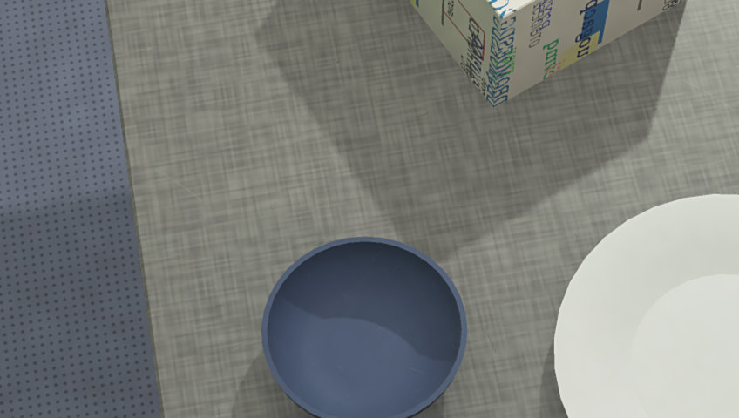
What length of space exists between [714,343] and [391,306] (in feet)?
0.572

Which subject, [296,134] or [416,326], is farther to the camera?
[296,134]

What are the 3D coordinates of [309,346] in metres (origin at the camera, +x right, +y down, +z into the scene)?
(-0.032, 0.074, 0.930)

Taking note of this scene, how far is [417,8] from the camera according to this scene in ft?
3.372

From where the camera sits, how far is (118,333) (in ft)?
6.201

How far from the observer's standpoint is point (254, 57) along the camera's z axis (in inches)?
40.14

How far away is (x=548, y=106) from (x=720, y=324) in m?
0.164

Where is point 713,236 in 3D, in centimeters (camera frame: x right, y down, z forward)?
(18.8, 1.5, 94.8)

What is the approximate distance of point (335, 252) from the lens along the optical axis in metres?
0.931

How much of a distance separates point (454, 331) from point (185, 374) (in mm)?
147

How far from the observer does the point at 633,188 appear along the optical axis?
97.6 cm

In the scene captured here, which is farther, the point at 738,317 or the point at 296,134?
the point at 296,134

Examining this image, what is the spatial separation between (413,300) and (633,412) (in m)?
0.131

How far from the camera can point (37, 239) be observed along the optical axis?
194.4 cm

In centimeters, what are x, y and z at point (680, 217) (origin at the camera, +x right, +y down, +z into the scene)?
(17.0, 0.5, 94.9)

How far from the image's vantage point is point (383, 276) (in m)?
0.940

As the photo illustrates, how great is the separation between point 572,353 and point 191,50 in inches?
11.55

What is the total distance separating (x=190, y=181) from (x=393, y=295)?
0.137 m

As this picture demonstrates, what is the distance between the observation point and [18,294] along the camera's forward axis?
1914mm

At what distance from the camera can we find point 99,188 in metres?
1.973
